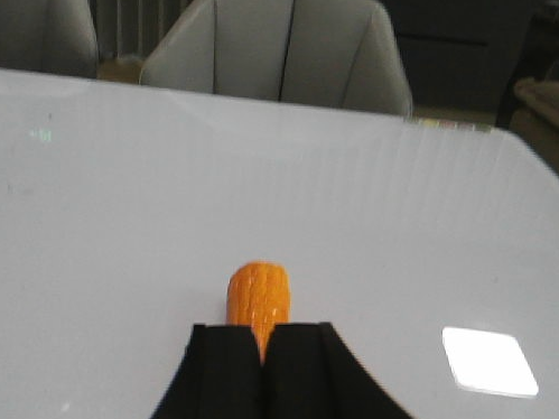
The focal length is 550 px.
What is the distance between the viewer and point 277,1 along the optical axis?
1022mm

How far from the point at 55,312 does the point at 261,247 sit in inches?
7.31

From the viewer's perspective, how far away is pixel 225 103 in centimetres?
86.1

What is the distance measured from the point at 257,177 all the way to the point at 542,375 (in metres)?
0.35

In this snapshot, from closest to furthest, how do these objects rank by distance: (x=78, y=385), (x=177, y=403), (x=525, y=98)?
(x=177, y=403), (x=78, y=385), (x=525, y=98)

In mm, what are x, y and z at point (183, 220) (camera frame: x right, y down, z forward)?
(-92, 10, 523)

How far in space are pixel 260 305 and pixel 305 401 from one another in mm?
258

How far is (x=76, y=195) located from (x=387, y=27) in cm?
67.1

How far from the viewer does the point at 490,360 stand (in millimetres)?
399

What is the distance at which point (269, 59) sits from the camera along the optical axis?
3.385 feet

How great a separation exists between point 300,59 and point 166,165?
18.91 inches

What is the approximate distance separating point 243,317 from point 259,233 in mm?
179

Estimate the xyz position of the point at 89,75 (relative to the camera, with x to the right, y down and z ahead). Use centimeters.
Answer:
(-36.2, -25.4, 104.0)

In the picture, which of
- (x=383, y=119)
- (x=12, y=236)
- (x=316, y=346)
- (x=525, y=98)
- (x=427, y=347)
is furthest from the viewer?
(x=525, y=98)

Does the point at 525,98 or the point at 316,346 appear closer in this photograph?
the point at 316,346

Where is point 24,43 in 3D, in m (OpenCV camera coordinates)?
(-0.516, -0.336, 1.104)

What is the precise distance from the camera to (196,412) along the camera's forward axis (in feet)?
0.29

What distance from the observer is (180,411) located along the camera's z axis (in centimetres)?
8.9

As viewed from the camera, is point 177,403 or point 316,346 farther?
point 316,346

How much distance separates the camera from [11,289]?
1.312ft

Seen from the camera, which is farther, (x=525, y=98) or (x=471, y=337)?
(x=525, y=98)

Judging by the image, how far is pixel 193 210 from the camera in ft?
1.78

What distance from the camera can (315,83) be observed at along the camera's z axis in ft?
3.33
